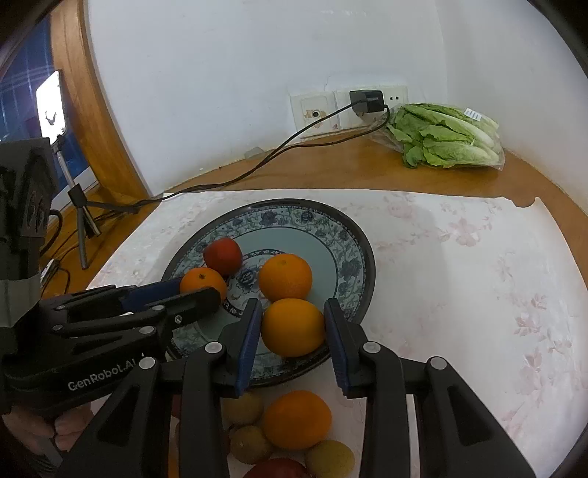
**Give the depth of the red apple at column 223, row 256 relative to the camera. [centimeters] Digits only.**
16.9

**Please determine whether the point at column 147, row 267 is closer to the camera than the point at column 239, row 311. Return a boolean.**
false

**What's the front-to-back distance from the point at column 245, row 398 to the point at column 182, row 216, relative to the camera? [centimeters] Digits only.**
19.6

**How much distance separates the camera from the point at column 342, row 64? [centimeters] Digits only.**
32.5

**Is the point at column 130, row 254 further away from the camera than the point at column 247, row 398? Return a boolean.**
true

**If you stretched a string from the point at column 239, row 311 straight to the red apple at column 223, row 256, how long would it be? [centimeters] Digits only.**
4.4

